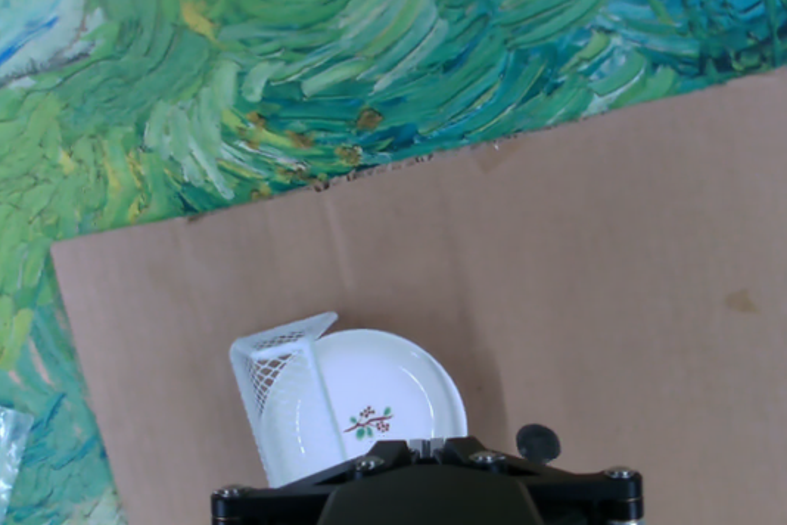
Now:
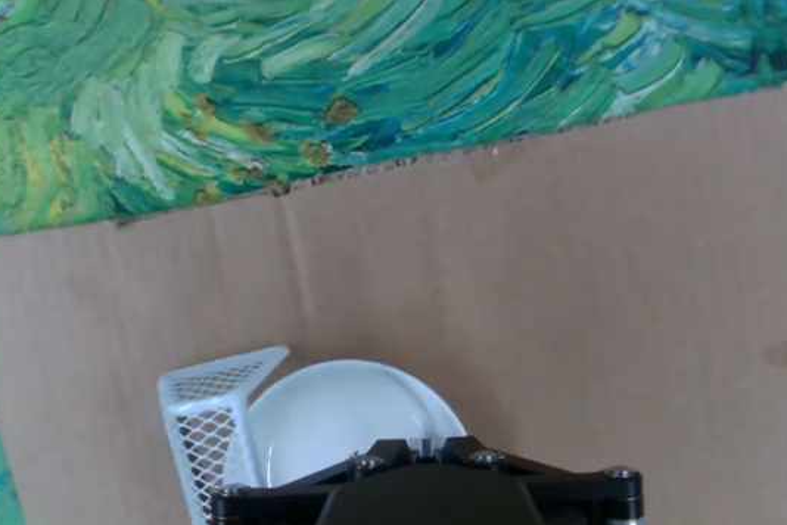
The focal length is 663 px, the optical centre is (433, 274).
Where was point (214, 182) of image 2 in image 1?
[266, 182]
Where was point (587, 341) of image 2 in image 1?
[578, 299]
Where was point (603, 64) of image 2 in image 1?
[580, 73]
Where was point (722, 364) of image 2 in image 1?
[689, 313]
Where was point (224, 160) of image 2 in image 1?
[274, 164]
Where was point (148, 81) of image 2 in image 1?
[208, 102]
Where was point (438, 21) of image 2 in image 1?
[445, 43]
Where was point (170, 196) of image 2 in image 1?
[229, 196]
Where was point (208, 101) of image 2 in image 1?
[259, 116]
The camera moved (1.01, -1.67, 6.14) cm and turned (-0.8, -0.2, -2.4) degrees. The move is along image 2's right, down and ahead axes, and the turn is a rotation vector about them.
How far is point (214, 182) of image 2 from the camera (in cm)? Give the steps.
Same point in image 1: (266, 182)
Lens distortion: small
Corrected for the turn = (266, 182) rotated by (0.8, 0.2, 2.4) degrees = (272, 166)
Disparity in x = 272 - 214 = 58 px
Pixels from centre = 272 - 433 = -161 px
Depth = (focal length * move right - pixels from centre * move ahead) / disparity = (663 * 1.01 - (-161) * 6.14) / 58 = (669.63 - (-988.54)) / 58 = 1658.17 / 58 = 28.6 cm
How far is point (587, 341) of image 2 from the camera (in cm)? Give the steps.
Same point in image 1: (578, 299)
Lens distortion: small
Corrected for the turn = (578, 299) rotated by (0.8, 0.2, 2.4) degrees = (579, 296)
Disparity in y = 296 - 341 = -45 px
Pixels from centre = 296 - 274 = 22 px
Depth = (focal length * move down - pixels from centre * move ahead) / disparity = (663 * (-1.67) - 22 * 6.14) / (-45) = (-1107.21 - 135.08) / (-45) = -1242.29 / (-45) = 27.6 cm
